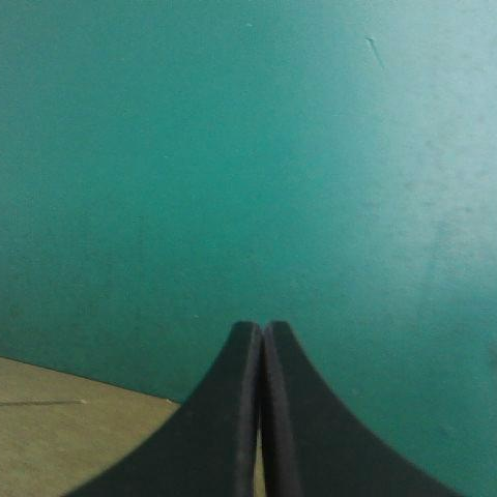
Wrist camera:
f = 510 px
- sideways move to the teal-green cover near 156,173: 60 millimetres left
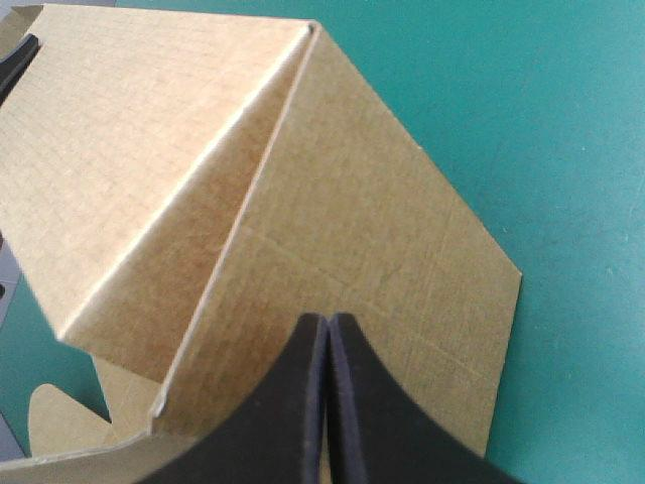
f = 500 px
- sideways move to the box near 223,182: 23 millimetres left
